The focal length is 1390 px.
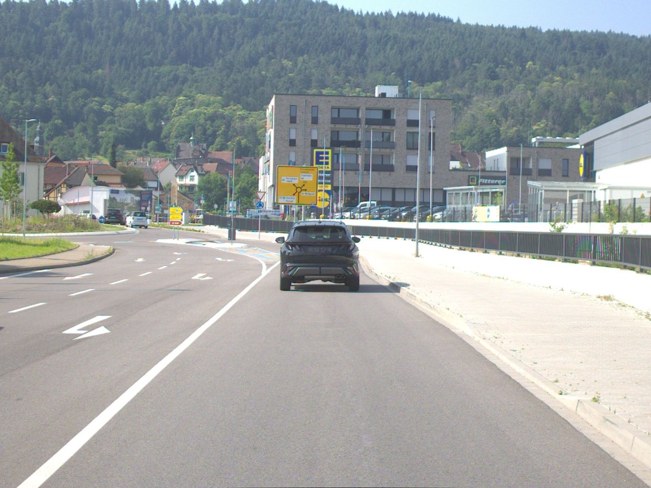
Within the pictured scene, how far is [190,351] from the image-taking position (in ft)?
56.6

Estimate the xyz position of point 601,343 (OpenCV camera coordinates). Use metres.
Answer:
(3.61, 1.29, 18.24)

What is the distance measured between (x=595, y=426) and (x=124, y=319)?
13.3m

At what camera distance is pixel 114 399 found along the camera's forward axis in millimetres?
12280

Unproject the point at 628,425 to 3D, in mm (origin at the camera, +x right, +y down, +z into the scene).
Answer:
(2257, 1343, 10368)

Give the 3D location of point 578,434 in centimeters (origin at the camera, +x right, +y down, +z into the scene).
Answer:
(191, 143, 1053)

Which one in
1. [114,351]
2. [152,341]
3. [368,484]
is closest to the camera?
[368,484]

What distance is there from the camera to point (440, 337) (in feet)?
65.5

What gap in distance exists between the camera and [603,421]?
34.9 feet

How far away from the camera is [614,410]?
11136mm

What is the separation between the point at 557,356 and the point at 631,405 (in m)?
4.86

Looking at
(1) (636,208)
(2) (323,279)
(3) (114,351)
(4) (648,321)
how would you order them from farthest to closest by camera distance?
(1) (636,208), (2) (323,279), (4) (648,321), (3) (114,351)

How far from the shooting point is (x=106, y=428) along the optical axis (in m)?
10.6

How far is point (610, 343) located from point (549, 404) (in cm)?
606

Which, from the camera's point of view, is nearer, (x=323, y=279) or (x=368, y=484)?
(x=368, y=484)

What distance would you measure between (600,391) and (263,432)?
4.04 meters

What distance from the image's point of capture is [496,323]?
2121 centimetres

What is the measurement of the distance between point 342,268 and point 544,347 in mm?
13959

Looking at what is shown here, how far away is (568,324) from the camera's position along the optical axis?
69.6ft

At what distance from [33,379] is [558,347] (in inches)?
277

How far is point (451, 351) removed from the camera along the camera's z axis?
58.2 feet

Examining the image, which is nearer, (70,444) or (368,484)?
(368,484)
